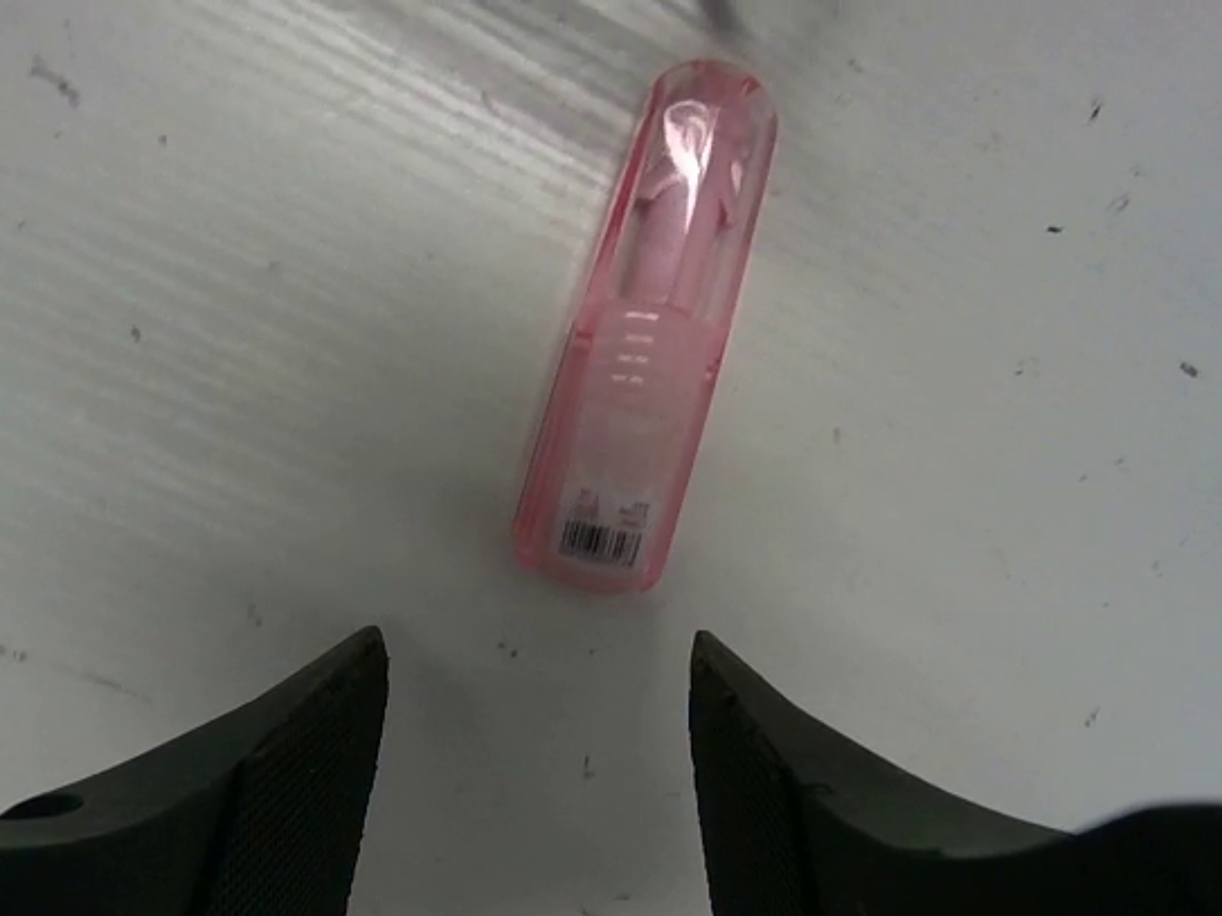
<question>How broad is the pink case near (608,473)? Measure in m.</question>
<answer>0.024 metres or so.</answer>
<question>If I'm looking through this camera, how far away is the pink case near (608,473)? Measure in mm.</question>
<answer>I'd say 145 millimetres.</answer>
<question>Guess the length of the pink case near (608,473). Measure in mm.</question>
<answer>Probably 83 millimetres.</answer>
